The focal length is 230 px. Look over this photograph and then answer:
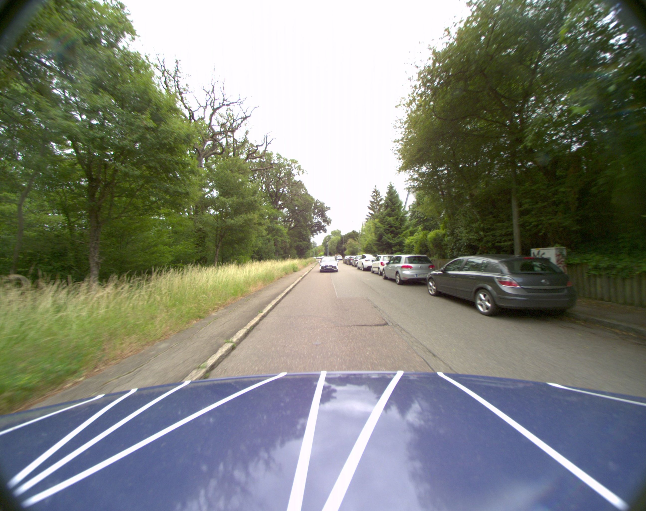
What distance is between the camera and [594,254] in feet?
22.6

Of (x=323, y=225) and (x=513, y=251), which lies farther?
(x=323, y=225)

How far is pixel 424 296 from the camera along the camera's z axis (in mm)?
8437

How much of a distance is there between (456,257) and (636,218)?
6183 mm

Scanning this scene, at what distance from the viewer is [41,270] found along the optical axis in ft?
22.5

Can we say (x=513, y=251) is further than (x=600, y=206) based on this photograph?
Yes

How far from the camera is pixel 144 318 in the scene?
4911 mm

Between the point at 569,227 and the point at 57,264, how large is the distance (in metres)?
15.6

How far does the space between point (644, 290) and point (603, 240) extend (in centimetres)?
378

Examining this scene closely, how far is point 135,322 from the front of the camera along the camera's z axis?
15.1 ft

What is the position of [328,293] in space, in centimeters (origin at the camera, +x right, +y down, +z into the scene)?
(19, 153, 988)

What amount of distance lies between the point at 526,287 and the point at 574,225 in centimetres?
472

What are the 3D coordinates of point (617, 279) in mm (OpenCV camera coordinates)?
(7013, 522, 5431)

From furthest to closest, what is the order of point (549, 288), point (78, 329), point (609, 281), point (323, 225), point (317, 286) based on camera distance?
point (323, 225) > point (317, 286) > point (609, 281) > point (549, 288) > point (78, 329)

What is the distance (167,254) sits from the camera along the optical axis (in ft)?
41.6

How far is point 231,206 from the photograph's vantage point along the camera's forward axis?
1510cm

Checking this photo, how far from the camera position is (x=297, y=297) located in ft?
30.6

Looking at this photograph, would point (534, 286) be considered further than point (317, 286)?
No

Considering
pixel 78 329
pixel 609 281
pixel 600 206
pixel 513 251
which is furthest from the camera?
pixel 513 251

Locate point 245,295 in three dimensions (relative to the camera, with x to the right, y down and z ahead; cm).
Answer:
(-315, 150, 910)

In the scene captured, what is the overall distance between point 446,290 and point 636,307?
3753 millimetres

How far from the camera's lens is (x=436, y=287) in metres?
7.65

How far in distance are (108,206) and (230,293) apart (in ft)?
14.5
